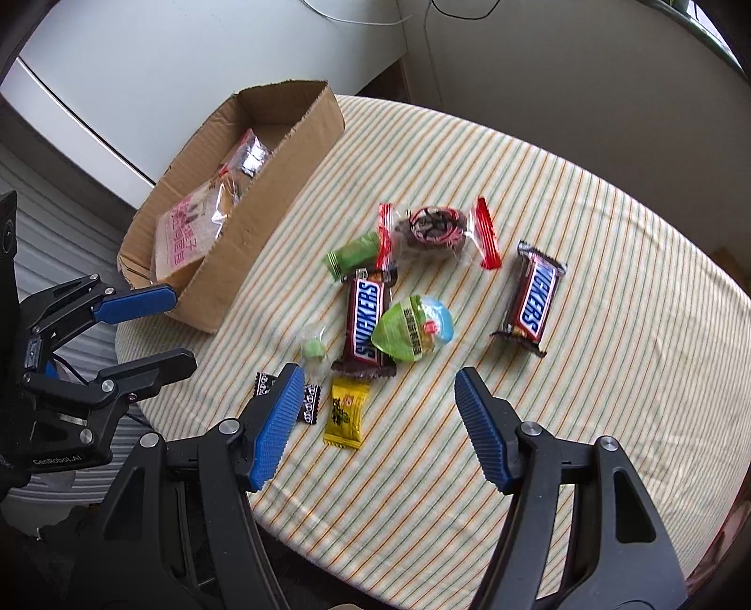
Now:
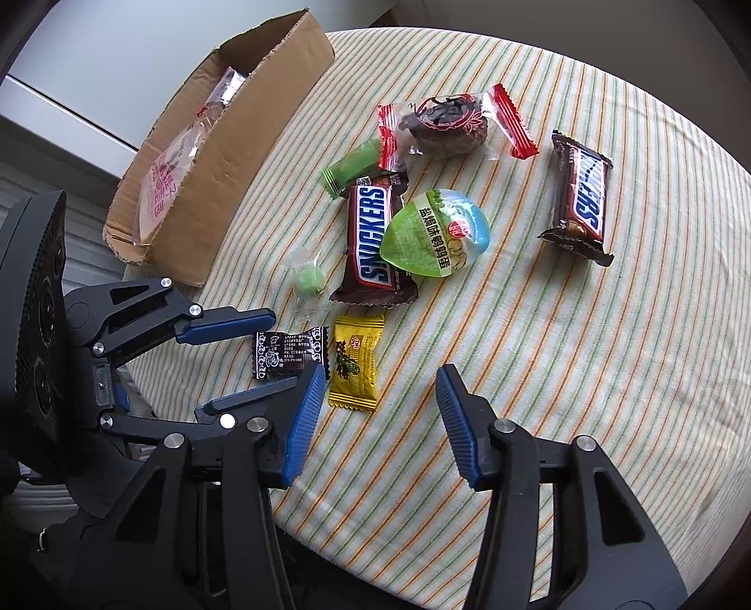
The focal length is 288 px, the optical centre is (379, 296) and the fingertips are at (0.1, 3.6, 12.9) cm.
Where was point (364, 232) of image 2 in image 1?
[360, 321]
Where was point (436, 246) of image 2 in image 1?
[413, 339]
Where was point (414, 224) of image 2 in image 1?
[398, 321]
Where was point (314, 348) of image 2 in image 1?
[308, 400]
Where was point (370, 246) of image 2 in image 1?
[364, 333]
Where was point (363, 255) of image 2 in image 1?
[358, 338]
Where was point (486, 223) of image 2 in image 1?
[451, 322]
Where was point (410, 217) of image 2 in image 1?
[396, 314]
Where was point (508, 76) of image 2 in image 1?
[493, 178]
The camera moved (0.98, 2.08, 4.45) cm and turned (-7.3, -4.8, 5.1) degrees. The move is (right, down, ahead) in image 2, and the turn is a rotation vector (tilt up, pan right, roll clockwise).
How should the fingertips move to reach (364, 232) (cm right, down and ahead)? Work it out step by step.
Same point in image 1: (360, 321)
Lens distortion: small
With the camera's turn undone = (360, 321) rotated by (7.3, 4.8, -5.1) degrees = (385, 285)
Shift in y = 285 − 232 = 53 px
Pixels from centre = 285 − 296 = -11 px
Depth = (focal length × move down − pixels from centre × move ahead) ÷ shift = (288 × 2.08 − (-11) × 4.45) ÷ 53 = (599.04 − (-48.95)) ÷ 53 = 647.99 ÷ 53 = 12.2 cm
Right of the camera = (x − centre x) × depth ÷ focal length = (364 − 379) × 12.2 ÷ 288 = -0.6 cm
Down from the camera = (y − centre y) × depth ÷ focal length = (232 − 296) × 12.2 ÷ 288 = -2.7 cm
From the fingertips = (right, down, depth) − fingertips = (-0.6, -2.7, 12.2) − (0.1, 3.6, 12.9) = (-0.7, -6.3, -0.7) cm
Between the fingers? no
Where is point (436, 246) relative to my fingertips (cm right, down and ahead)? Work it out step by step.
Same point in image 1: (413, 339)
Lens distortion: small
With the camera's turn undone = (413, 339) rotated by (7.3, 4.8, -5.1) degrees = (439, 298)
Shift in y = 298 − 246 = 52 px
Pixels from centre = 298 − 296 = 2 px
Depth = (focal length × move down − pixels from centre × move ahead) ÷ shift = (288 × 2.08 − 2 × 4.45) ÷ 52 = (599.04 − 8.9) ÷ 52 = 590.14 ÷ 52 = 11.3 cm
Right of the camera = (x − centre x) × depth ÷ focal length = (436 − 379) × 11.3 ÷ 288 = 2.2 cm
Down from the camera = (y − centre y) × depth ÷ focal length = (246 − 296) × 11.3 ÷ 288 = -2.0 cm
From the fingertips = (right, down, depth) − fingertips = (2.2, -2.0, 11.3) − (0.1, 3.6, 12.9) = (2.1, -5.6, -1.6) cm
Between the fingers? no
